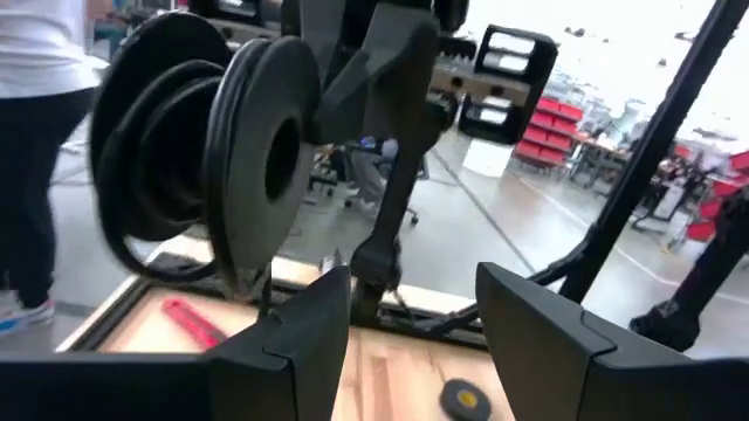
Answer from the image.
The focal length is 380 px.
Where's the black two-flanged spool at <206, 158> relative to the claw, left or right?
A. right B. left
B
